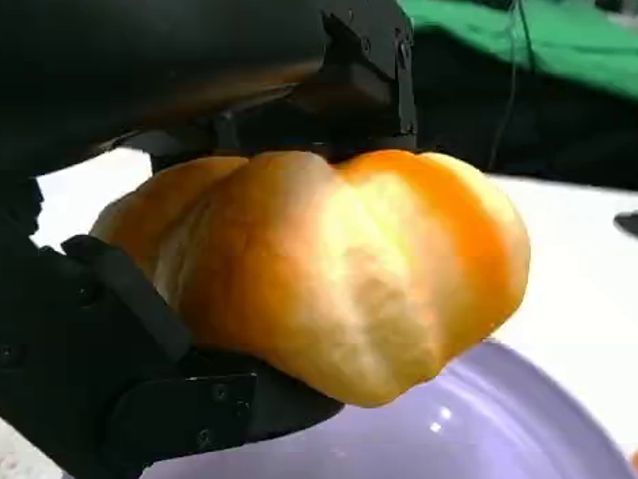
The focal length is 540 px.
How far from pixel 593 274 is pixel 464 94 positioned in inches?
14.98

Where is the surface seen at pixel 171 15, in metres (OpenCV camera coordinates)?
(-0.018, -0.027, 0.063)

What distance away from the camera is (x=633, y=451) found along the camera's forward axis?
0.243 meters

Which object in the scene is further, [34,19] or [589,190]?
[589,190]

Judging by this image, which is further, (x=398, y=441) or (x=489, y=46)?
(x=489, y=46)

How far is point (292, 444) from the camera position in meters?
0.221

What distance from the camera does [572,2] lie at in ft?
3.760

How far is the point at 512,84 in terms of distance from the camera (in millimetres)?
679

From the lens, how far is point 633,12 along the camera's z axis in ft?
4.152

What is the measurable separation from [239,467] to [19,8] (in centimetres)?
19.0

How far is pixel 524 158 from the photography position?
28.32 inches

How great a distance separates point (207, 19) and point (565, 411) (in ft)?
0.724

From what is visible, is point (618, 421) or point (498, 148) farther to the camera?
point (498, 148)

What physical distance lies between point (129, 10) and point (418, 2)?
80.0 centimetres

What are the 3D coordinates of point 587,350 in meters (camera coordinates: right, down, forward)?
(0.153, 0.064, 0.302)

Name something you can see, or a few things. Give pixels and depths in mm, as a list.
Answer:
- plate [477, 472]: 215 mm
- green cloth [599, 56]: 688 mm

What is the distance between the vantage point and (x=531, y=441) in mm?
224

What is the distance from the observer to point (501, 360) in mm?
246
